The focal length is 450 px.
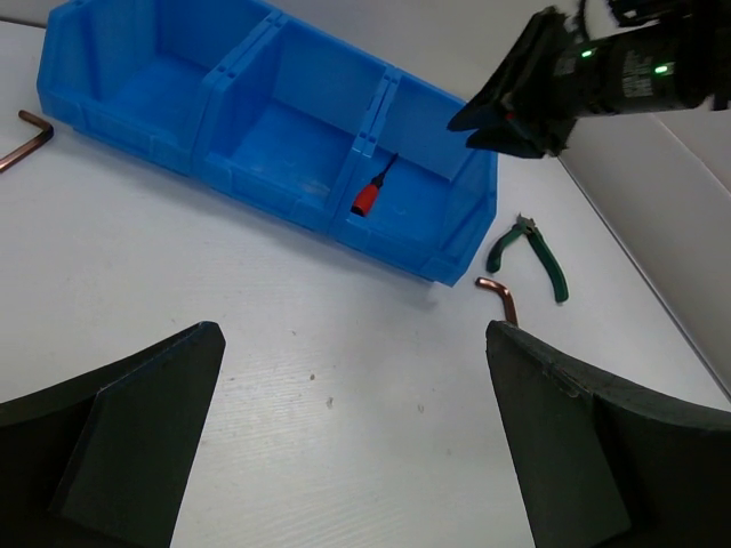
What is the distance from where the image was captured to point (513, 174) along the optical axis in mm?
736

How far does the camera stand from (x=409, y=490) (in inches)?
14.82

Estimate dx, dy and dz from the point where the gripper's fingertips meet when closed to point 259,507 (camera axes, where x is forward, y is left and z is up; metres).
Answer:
(0.180, 0.075, -0.152)

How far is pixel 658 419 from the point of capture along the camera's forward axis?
0.066m

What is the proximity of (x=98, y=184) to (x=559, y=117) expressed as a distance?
436 mm

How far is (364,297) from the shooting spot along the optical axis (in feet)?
1.570

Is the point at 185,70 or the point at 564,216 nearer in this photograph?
the point at 185,70

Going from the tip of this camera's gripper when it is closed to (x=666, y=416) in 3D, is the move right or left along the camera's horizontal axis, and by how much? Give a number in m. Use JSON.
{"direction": "right", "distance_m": 0.052}

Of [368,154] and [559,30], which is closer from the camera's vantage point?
[559,30]

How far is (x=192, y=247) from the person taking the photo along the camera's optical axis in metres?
0.438

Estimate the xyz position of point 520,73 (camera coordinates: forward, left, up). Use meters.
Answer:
(0.363, -0.124, 0.169)

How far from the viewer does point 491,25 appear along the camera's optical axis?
0.722m

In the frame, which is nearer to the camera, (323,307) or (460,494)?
(460,494)

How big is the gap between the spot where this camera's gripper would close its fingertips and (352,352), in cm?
29.0

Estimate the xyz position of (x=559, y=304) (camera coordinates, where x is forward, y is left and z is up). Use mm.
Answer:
(587, -251, -31)

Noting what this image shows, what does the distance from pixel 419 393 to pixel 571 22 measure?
1.158 ft

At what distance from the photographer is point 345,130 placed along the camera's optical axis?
24.86 inches

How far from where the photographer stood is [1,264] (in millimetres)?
363

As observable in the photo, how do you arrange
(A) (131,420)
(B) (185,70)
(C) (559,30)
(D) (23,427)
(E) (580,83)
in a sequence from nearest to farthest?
(D) (23,427) → (A) (131,420) → (E) (580,83) → (C) (559,30) → (B) (185,70)

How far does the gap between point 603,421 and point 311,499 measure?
0.317 meters

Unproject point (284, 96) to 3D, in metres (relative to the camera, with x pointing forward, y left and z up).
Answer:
(0.609, 0.114, 0.252)

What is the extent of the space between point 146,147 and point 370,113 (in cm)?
23.3

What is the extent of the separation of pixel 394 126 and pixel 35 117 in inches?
16.15

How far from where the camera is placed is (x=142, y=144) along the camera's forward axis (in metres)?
0.442

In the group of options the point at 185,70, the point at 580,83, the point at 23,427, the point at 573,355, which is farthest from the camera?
the point at 185,70

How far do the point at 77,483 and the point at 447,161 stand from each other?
2.014ft

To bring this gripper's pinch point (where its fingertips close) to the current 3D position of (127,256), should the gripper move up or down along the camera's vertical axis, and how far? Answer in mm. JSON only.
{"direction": "up", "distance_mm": 39}
